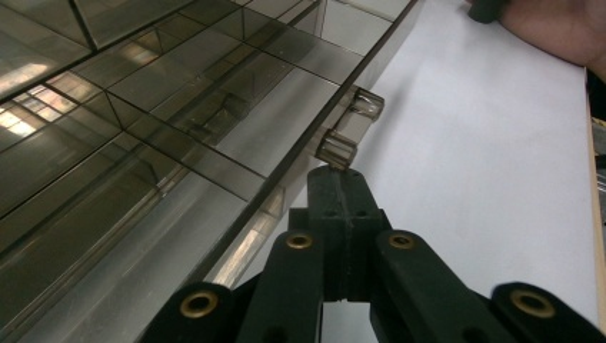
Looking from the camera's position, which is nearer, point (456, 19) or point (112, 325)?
point (112, 325)

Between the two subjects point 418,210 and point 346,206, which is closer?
point 346,206

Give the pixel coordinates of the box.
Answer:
(177, 107)

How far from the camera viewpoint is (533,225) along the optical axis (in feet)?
0.519

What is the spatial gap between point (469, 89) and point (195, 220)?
20.1 cm

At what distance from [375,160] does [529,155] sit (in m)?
0.102

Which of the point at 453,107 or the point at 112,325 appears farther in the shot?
the point at 453,107

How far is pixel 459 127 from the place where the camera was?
193 millimetres

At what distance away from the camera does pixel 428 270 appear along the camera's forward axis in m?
0.061

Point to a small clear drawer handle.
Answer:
(353, 129)

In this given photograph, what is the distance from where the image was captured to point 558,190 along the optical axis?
17.5 cm

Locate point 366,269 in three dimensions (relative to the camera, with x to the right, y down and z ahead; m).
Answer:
(0.016, 0.025, 0.080)

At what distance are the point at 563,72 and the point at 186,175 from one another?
300mm

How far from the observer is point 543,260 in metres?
0.147

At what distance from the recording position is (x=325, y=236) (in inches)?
3.13

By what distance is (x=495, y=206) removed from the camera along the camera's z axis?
0.529 ft

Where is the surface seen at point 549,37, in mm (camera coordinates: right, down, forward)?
(206, -112, 258)

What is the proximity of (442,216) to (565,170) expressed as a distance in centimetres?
9.7

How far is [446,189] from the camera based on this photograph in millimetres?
163
